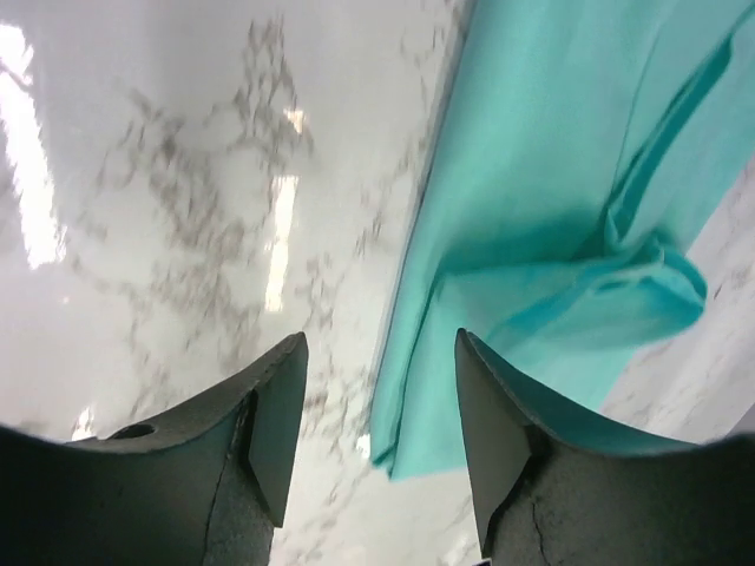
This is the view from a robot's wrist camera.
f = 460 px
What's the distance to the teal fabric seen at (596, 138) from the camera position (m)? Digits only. 0.215
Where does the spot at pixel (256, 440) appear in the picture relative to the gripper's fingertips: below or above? Below.
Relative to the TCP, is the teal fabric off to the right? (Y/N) Y.
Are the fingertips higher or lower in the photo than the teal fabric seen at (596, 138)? Lower.
